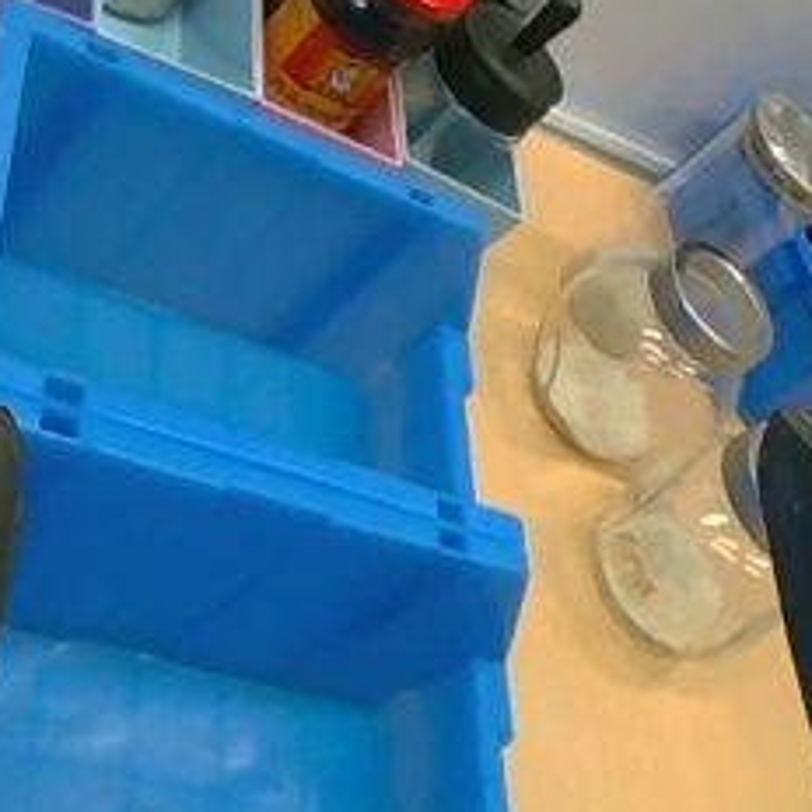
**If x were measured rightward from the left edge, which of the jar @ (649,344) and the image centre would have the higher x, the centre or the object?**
the object

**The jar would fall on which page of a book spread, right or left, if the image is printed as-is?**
right

